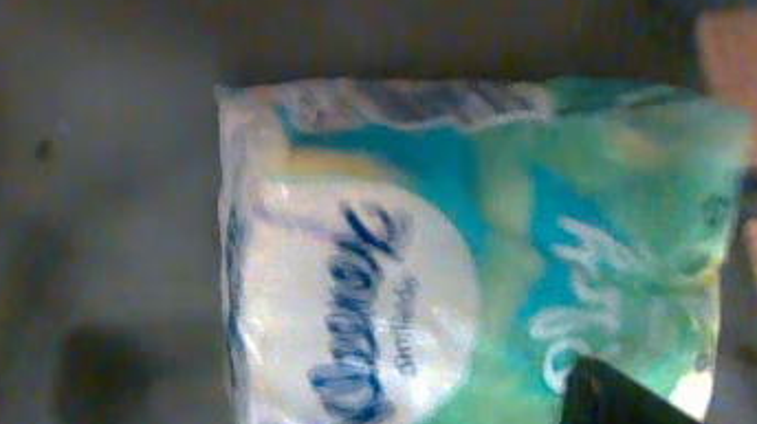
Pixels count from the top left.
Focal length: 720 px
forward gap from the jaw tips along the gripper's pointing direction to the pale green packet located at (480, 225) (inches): 0.2
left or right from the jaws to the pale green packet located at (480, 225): right
